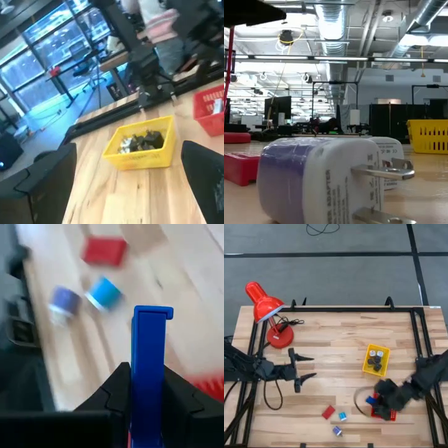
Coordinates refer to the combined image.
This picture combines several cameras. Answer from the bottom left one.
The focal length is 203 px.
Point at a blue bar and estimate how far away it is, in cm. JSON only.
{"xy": [148, 367], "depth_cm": 8.3}
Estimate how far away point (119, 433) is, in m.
0.053
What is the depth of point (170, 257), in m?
0.248
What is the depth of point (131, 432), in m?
0.084
